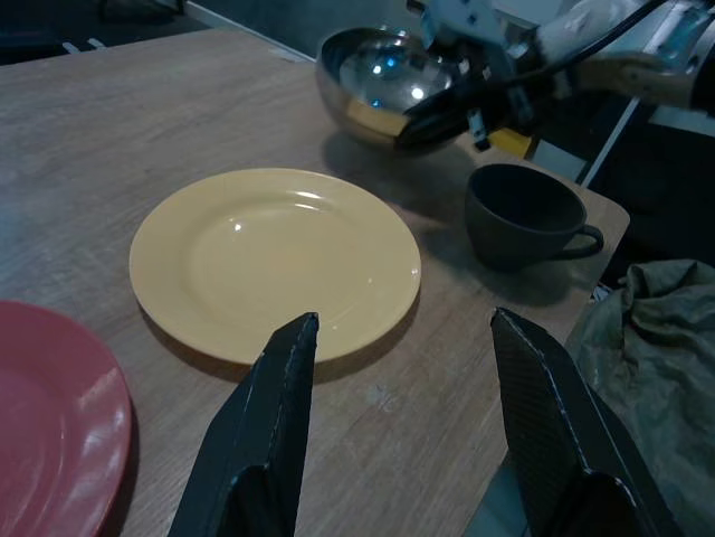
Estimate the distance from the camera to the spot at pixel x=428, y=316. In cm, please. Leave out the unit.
33.7
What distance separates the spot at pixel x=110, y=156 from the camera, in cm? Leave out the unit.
41.6
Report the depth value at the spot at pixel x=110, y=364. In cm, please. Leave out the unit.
24.8
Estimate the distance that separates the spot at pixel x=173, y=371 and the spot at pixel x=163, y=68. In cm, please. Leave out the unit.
46.5
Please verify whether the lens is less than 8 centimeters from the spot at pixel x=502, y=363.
no
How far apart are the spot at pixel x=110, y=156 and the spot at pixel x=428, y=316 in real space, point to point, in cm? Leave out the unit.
32.5
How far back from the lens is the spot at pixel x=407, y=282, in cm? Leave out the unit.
34.5
